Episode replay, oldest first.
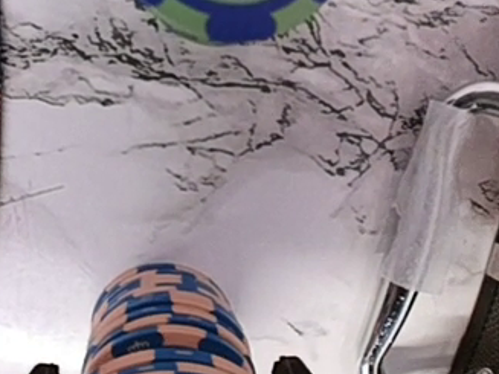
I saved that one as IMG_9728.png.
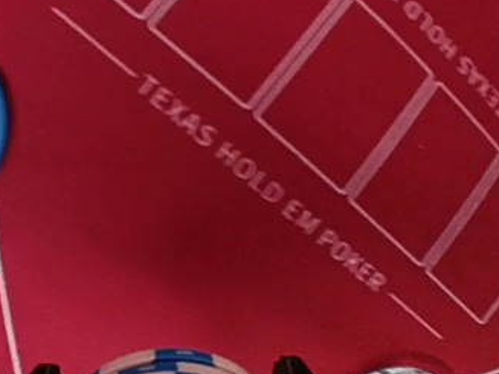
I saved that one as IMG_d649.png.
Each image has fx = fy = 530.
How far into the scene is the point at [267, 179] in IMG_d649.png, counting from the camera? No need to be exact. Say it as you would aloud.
six inches
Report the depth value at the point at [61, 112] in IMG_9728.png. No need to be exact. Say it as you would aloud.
five inches
